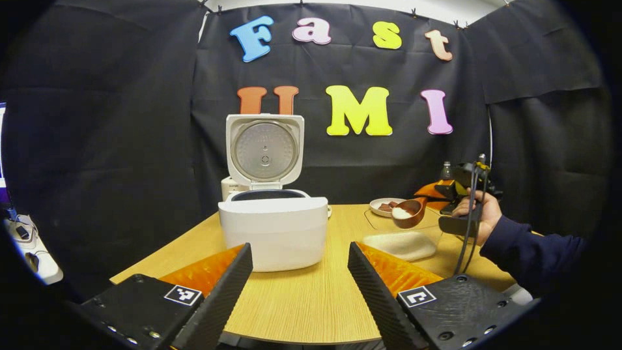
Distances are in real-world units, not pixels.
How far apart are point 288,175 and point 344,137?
49.4 centimetres

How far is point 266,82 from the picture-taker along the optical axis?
949mm

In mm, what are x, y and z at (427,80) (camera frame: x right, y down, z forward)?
(675, -594, 935)

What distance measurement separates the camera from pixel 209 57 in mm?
883

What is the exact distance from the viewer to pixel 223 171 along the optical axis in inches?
39.00

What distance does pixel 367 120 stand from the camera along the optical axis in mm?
989

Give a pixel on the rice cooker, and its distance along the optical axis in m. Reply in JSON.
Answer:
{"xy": [273, 231], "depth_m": 0.359}

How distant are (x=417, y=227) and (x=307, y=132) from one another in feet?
2.261

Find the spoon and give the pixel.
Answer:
[408,214]

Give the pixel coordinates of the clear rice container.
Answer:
(404,240)

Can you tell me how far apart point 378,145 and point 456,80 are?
0.722m

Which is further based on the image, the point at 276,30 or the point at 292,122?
the point at 276,30

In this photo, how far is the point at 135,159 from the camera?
2.066 feet

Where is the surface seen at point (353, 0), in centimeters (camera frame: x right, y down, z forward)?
(27.7, -123.8, 84.3)

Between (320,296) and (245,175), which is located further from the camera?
(245,175)

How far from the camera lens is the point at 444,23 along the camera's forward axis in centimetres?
84.2

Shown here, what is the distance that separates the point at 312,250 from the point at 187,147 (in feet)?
2.842

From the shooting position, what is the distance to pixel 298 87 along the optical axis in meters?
0.961

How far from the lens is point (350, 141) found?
100.1cm

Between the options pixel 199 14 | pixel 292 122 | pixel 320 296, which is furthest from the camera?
pixel 199 14
